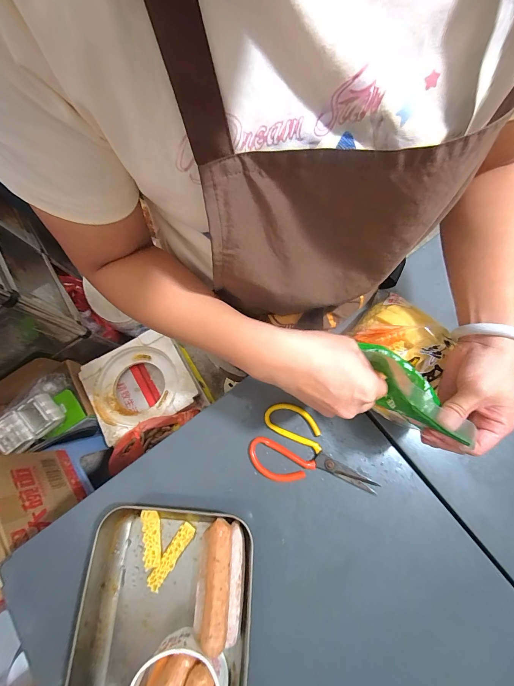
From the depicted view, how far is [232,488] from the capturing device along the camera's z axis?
41.4 centimetres

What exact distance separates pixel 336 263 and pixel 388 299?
0.728ft

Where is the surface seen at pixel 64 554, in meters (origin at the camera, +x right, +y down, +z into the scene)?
(-0.259, 0.285, 0.393)

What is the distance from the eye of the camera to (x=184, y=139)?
17.8 centimetres

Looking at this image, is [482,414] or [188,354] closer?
[482,414]

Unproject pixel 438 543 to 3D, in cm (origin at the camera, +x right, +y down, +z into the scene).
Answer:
(23.5, 26.0, 37.8)

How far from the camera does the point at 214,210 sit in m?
0.20

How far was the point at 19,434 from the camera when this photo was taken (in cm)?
88.3

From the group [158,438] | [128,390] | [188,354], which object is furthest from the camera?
[188,354]

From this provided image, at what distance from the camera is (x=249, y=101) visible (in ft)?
0.56

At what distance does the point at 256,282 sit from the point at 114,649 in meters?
0.48

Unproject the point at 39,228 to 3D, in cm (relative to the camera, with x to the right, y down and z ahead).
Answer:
(-92.3, -48.4, 123.8)

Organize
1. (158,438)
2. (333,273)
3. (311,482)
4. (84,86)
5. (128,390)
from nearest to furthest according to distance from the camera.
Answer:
1. (84,86)
2. (333,273)
3. (311,482)
4. (158,438)
5. (128,390)

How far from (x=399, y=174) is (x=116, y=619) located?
1.818 ft

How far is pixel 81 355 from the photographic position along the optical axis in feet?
3.45

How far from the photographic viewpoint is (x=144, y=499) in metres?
0.40

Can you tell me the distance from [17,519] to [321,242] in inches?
28.08

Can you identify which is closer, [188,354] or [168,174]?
[168,174]

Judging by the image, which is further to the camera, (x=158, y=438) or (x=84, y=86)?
(x=158, y=438)

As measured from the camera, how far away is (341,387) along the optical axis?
24.4cm

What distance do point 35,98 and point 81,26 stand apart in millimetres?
54

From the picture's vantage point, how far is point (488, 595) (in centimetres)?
36.0

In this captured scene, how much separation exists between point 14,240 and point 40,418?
0.59 m
